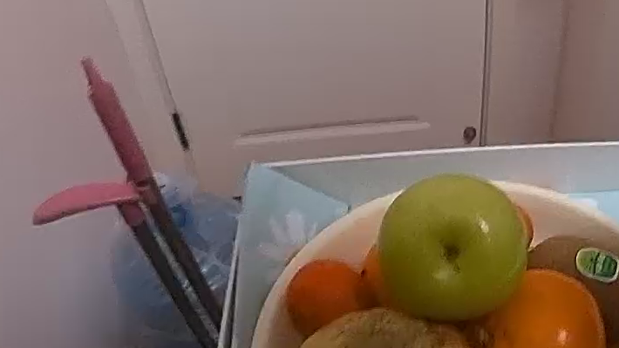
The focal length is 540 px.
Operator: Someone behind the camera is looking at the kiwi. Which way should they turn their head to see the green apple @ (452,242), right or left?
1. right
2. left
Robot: 2
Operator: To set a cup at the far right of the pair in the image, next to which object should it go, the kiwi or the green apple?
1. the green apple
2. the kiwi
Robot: 2
